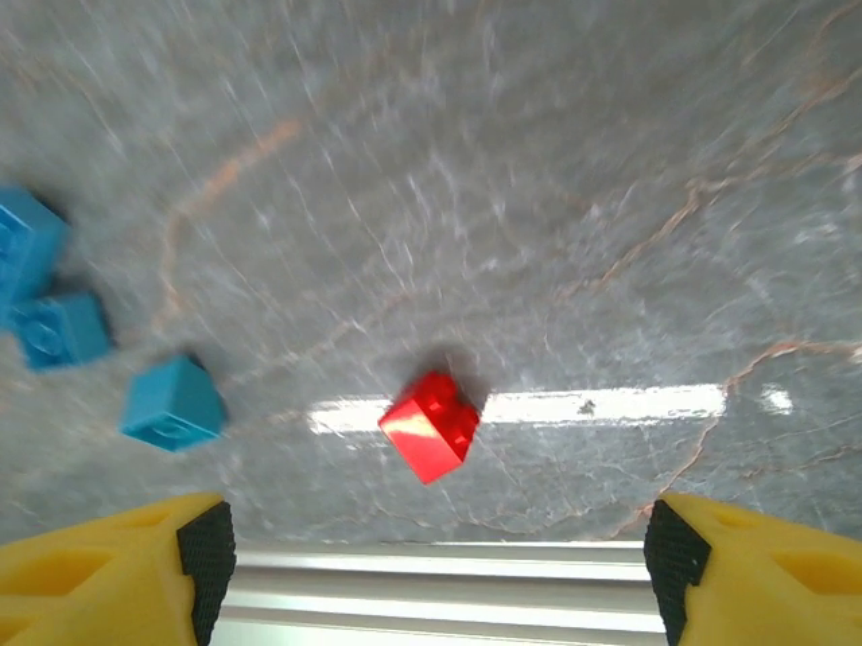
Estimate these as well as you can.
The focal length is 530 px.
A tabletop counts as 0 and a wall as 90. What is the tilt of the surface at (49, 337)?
4°.

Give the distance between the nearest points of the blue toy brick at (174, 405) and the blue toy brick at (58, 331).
0.022 m.

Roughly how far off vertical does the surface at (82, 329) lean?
6°.

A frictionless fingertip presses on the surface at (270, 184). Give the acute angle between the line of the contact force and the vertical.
0°.

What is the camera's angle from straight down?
20°.

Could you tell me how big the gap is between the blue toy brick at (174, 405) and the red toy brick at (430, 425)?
0.090 m.

